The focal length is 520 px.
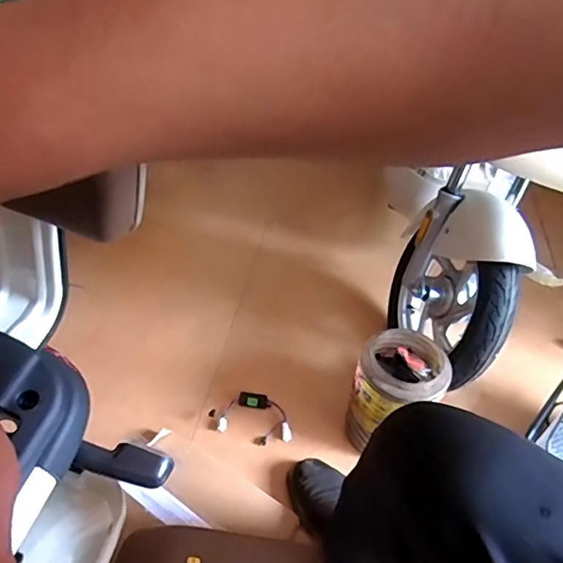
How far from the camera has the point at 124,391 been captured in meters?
1.110

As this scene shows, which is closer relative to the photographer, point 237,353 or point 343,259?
point 237,353

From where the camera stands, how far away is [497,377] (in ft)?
3.737

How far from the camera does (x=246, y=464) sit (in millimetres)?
959

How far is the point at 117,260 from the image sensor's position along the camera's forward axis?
111.0cm

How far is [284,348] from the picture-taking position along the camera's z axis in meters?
1.153

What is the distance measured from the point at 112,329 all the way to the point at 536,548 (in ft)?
3.048

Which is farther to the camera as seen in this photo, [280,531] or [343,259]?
[343,259]

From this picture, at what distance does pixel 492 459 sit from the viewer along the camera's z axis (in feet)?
1.347

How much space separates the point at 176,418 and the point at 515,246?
0.702 m

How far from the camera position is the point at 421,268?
3.379 ft

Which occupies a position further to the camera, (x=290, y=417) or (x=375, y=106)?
(x=290, y=417)

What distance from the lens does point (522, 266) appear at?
0.864m

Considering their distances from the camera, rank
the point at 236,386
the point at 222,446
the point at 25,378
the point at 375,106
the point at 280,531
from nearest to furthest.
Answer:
the point at 375,106 < the point at 25,378 < the point at 280,531 < the point at 222,446 < the point at 236,386

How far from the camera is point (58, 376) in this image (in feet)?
1.243

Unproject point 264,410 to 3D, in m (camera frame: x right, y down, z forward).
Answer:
(-0.034, 0.260, 1.045)

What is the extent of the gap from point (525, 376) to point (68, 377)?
1.064m

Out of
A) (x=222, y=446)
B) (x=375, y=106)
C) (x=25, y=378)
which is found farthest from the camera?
(x=222, y=446)

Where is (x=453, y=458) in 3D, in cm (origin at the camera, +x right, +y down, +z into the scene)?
(13.5, 13.8, 40.7)

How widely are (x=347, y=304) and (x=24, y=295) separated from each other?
35.23 inches

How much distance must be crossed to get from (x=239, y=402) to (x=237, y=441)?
7.8cm

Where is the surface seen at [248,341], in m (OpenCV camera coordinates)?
(-0.074, 0.134, 1.155)

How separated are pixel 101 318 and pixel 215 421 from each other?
33.7 centimetres
